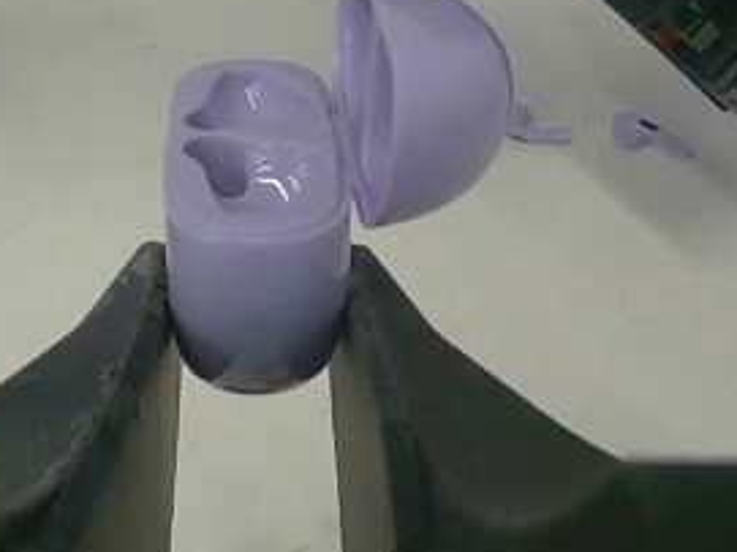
Q: Between the lavender charging case near x=262, y=197 and the surface at x=705, y=44, how far is it? Give it in metres. Roughly is fine. Format: JSON
A: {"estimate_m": 0.26}
Q: Quick check: how far is the surface at x=82, y=363 from the surface at x=594, y=123? Give it in metres. Roughly is fine. Format: JSON
A: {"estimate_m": 0.38}
Q: How far into the scene is the lavender charging case near x=262, y=197, counting from the camera? Give it in metres. Roughly is fine. Format: JSON
A: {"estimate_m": 0.11}
Q: How much is the distance from the surface at x=354, y=123 to the surface at x=716, y=501? Give it in metres. Roughly is fine. Format: JSON
A: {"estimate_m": 0.08}
Q: How far apart, point to point, are the surface at x=303, y=148 and the surface at x=686, y=112? Give it in metres. Roughly is fine. Format: JSON
A: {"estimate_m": 0.38}
Q: Depth ordering question: the surface at x=594, y=123 in front of the surface at x=716, y=501 relative to the camera? Format: JSON
A: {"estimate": false}
Q: How far is the surface at x=82, y=363 from where the picture was taken? Give it in metres. Roughly is fine. Format: JSON
A: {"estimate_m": 0.10}
